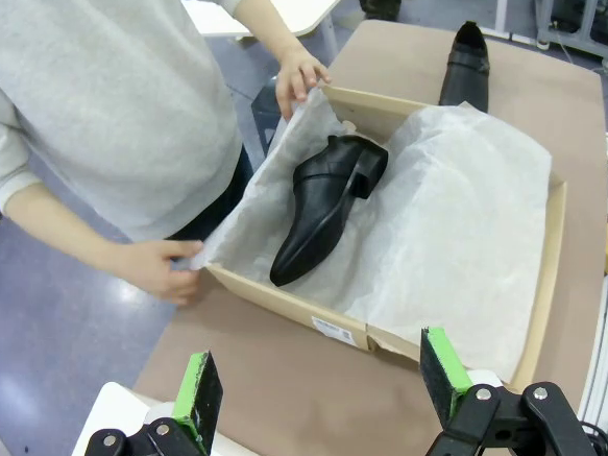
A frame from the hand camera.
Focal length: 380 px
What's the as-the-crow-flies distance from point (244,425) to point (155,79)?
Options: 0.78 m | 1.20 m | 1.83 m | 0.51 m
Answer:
0.51 m
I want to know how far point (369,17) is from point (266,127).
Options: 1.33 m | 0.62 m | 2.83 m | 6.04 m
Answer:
1.33 m
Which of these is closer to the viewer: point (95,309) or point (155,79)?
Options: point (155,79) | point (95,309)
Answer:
point (155,79)
